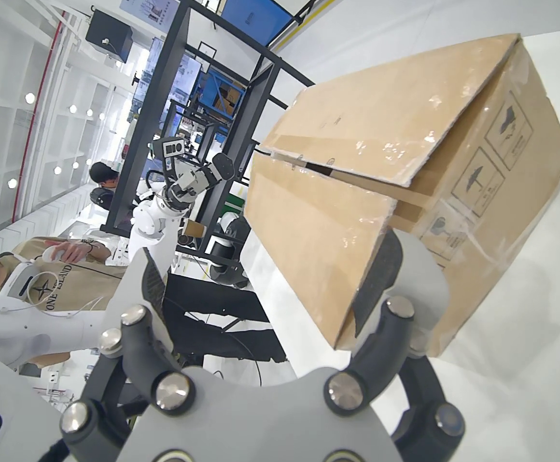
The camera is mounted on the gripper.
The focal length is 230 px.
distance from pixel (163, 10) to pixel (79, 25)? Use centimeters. 153.5 cm.
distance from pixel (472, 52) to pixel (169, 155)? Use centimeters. 50.7 cm.
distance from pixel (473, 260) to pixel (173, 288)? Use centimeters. 109.9 cm.
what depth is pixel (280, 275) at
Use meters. 0.566 m.
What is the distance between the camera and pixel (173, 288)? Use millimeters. 1045 mm.
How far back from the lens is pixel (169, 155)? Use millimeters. 486 mm.
